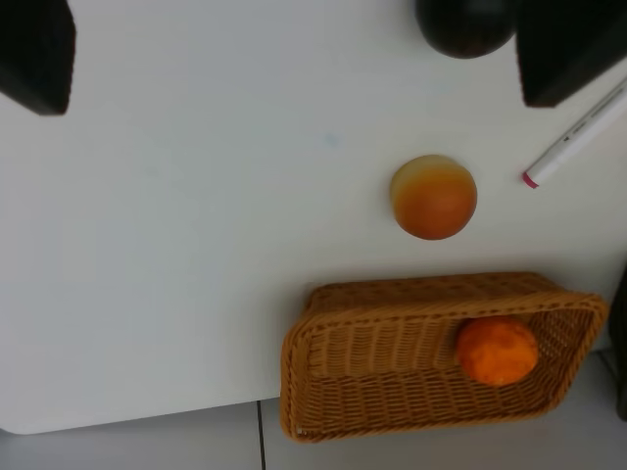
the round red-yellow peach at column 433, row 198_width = 6.6 cm
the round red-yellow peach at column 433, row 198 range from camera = 43.6 cm
